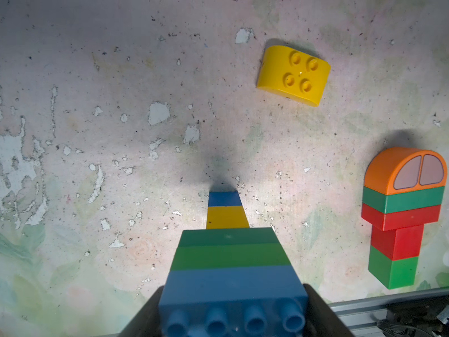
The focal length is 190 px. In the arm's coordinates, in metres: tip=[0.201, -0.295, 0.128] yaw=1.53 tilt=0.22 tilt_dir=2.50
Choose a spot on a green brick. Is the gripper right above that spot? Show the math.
Green brick: pixel (424, 198)
Going straight down, the gripper lands at: (234, 287)
Gap right in the picture ≈ 0.204 m
Gap up in the picture ≈ 0.004 m
Picture right, in the arm's axes = (cos(yaw), sin(yaw)) = (cos(1.53), sin(1.53)) = (0.041, 0.999)
Picture up, in the arm's axes = (-sin(yaw), cos(yaw)) = (-0.999, 0.041)
Move = gap right * picture right + gap up * picture up = 0.204 * (0.041, 0.999) + 0.004 * (-0.999, 0.041) = (0.004, 0.204) m
New position = tip + move = (0.201, -0.295) + (0.004, 0.204) = (0.205, -0.091) m
Distance to move = sqrt(0.004^2 + 0.204^2) = 0.204 m
Lined up (within 0.02 m)? 0.204 >= 0.02, so no
